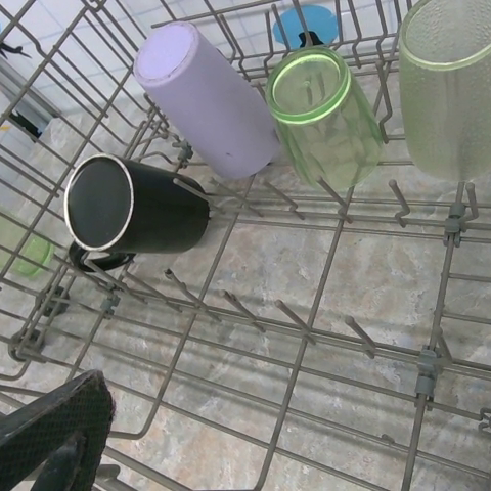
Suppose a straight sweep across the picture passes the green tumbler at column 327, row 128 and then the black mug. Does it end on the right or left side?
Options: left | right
left
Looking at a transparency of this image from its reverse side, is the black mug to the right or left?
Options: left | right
right
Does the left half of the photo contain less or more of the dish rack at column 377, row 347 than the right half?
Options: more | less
less
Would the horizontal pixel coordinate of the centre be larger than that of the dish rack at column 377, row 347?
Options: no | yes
no
